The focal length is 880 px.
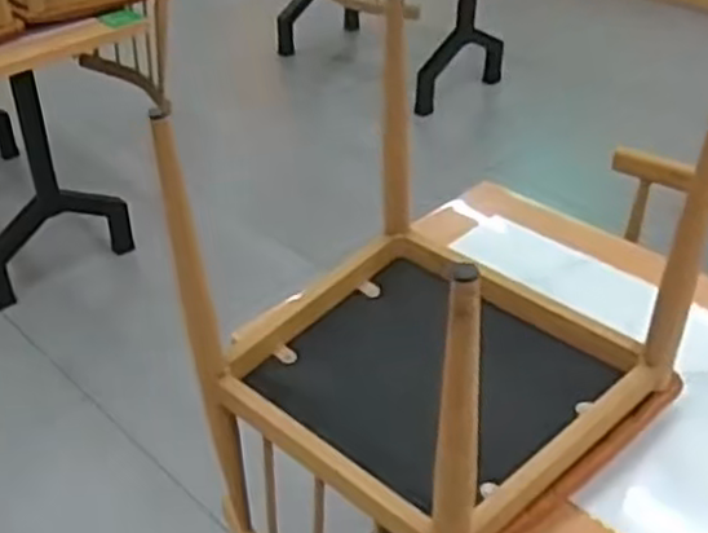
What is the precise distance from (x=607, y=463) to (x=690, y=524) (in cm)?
10.7

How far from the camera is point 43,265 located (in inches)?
93.18

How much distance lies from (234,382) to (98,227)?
156.7cm

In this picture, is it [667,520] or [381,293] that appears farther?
[381,293]

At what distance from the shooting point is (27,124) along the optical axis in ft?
6.940

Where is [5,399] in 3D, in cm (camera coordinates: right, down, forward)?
(-77.2, 29.3, 188.9)

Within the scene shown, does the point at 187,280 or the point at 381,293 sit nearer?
the point at 187,280

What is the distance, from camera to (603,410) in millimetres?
1027

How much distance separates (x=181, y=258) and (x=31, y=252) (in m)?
1.554

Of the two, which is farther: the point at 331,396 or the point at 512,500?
the point at 331,396

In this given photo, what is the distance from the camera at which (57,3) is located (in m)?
2.092

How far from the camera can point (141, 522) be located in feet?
5.978

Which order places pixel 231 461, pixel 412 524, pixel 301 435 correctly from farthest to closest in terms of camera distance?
pixel 231 461 → pixel 301 435 → pixel 412 524

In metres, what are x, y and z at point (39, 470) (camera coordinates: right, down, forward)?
(-0.683, 0.441, 1.850)

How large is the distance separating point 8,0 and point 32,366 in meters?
0.838

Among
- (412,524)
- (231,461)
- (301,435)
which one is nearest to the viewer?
(412,524)

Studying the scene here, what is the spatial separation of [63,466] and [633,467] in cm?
127.3

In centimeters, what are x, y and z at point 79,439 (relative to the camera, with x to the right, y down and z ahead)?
(-61.3, 38.4, 191.1)

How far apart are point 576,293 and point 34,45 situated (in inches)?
58.37

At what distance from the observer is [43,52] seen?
2189 mm

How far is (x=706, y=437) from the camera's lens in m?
1.059

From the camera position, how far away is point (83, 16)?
7.214 ft

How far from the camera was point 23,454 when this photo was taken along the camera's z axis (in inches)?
73.07
